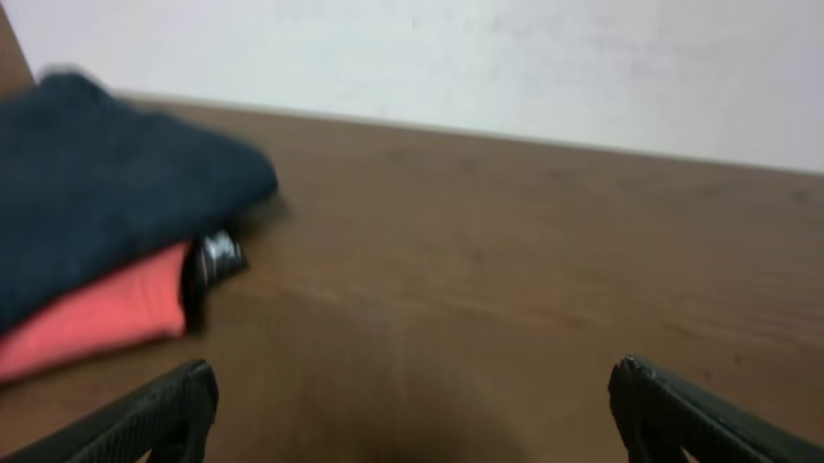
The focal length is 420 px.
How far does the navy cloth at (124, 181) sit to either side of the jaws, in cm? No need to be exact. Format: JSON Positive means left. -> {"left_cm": 19}
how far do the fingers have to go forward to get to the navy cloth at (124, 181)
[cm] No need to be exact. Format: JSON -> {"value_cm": 19}
